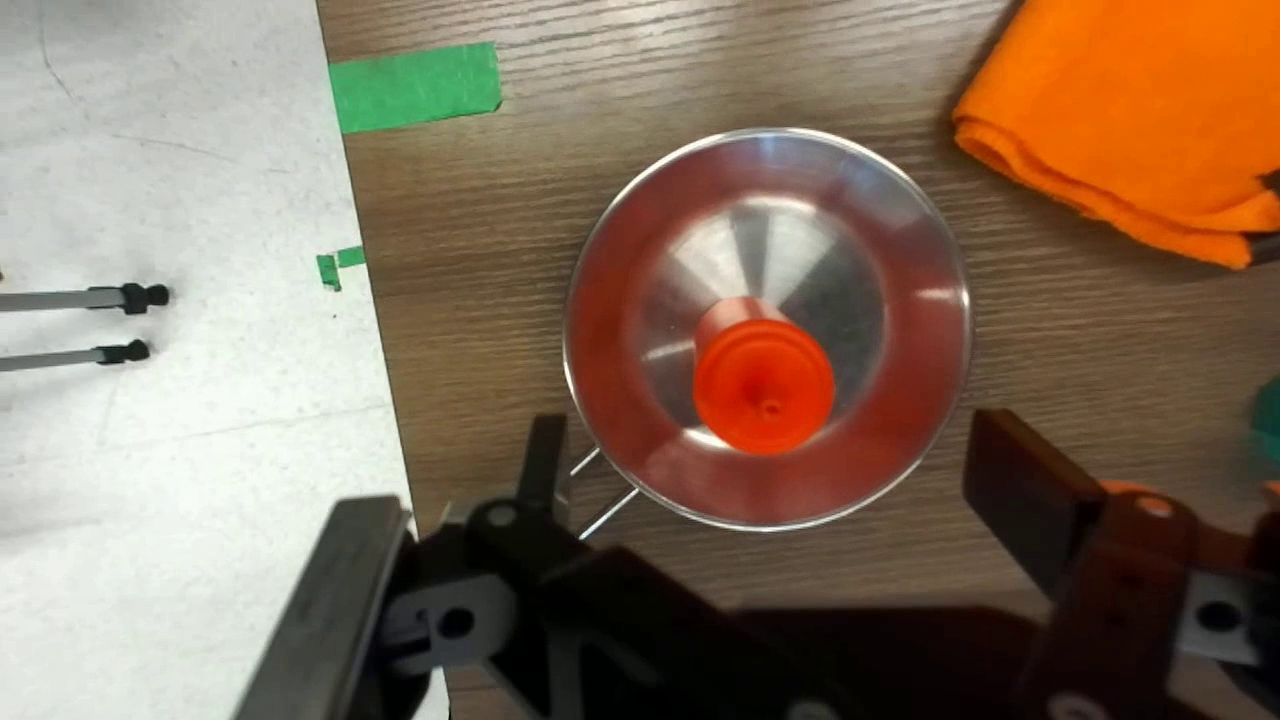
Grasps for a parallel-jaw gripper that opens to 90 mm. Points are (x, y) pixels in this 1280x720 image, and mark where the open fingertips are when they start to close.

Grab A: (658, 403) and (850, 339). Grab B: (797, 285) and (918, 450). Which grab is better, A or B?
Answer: A

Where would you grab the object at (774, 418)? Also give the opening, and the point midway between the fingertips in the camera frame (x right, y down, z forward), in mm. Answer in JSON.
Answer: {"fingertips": [[663, 410], [844, 323]], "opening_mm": 58, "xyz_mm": [32, 2, 212]}

